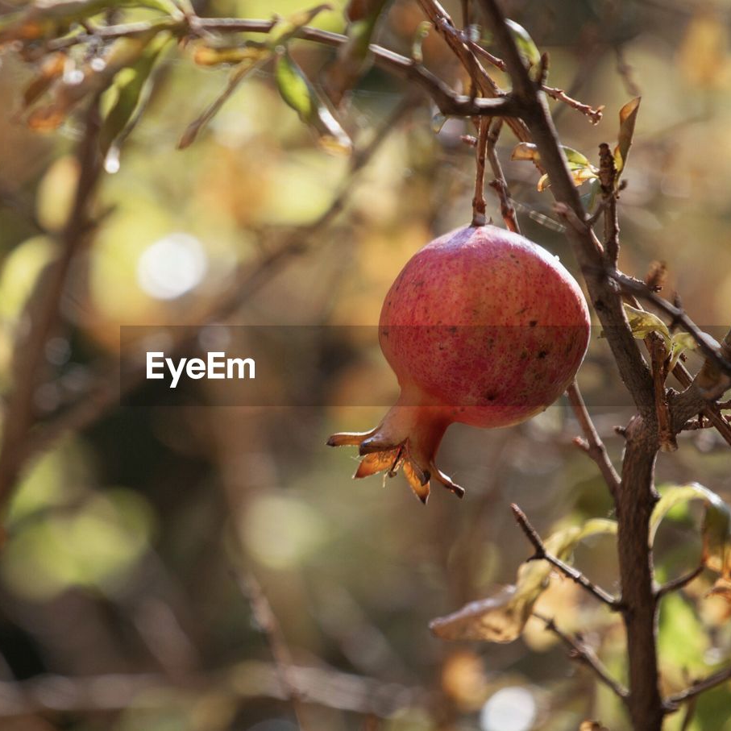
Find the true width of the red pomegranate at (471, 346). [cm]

5.8

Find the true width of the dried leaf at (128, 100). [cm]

1.2

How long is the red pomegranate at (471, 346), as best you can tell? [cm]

8.4

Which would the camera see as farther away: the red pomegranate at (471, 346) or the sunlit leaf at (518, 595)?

sunlit leaf

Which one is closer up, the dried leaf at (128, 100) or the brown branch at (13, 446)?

dried leaf

